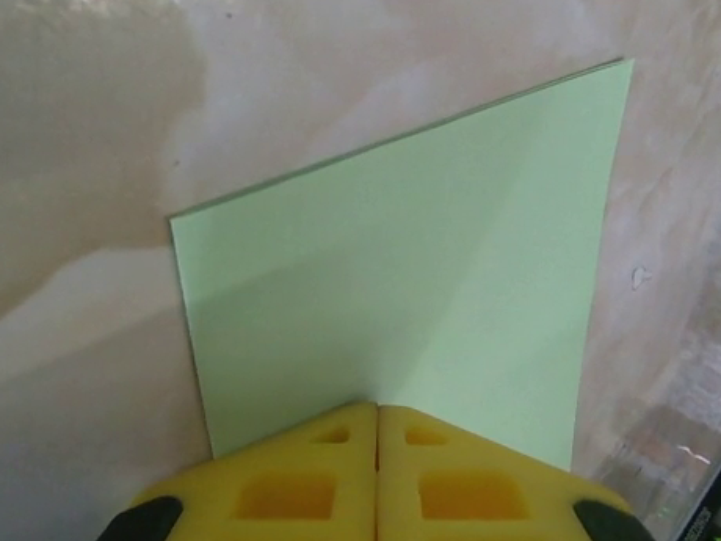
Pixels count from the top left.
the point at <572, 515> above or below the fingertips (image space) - below
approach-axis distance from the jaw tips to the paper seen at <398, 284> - 0.3 inches
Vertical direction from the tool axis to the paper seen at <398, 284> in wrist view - up
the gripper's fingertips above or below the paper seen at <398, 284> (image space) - below
